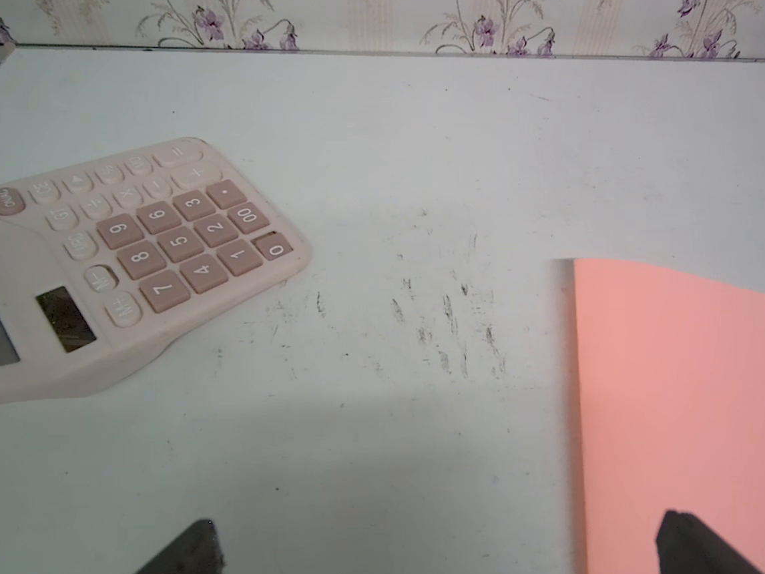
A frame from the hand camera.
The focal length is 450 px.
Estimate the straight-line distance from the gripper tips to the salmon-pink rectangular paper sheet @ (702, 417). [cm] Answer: I'd put it at 16.0 centimeters.
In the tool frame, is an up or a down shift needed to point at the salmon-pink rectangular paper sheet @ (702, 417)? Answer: Shift down.
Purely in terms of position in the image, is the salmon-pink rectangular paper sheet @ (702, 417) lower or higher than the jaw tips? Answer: The salmon-pink rectangular paper sheet @ (702, 417) is higher in the image.
